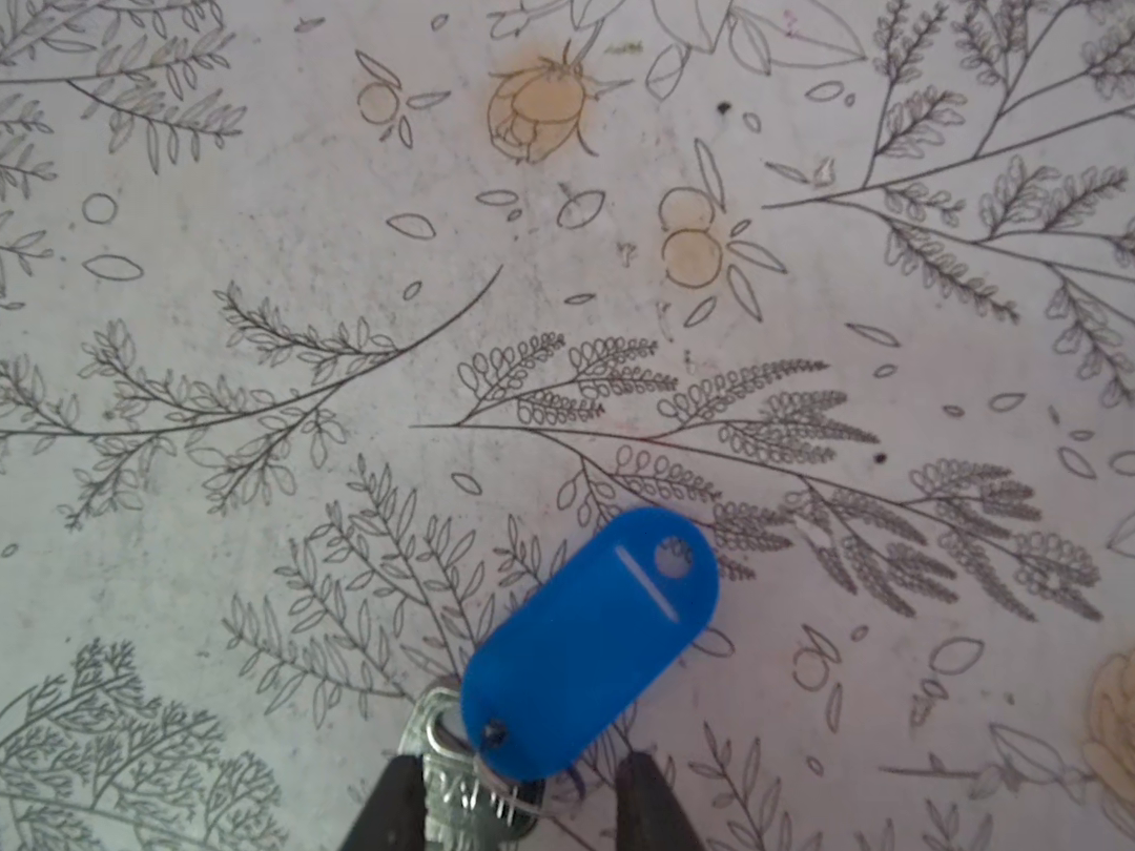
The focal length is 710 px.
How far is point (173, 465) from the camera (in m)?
0.126
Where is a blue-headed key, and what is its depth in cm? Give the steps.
Pixel: (613, 619)
Endpoints: (479, 751), (700, 531)
Size in the image = sqrt((700 - 479)^2 + (751 - 531)^2) = 312 px
Real size: about 4.8 cm
Distance from the camera = focal length * real size / size in the image = 710 * 4.8 / 312 = 10.9 cm
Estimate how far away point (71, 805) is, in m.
0.119
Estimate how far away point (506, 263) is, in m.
0.127
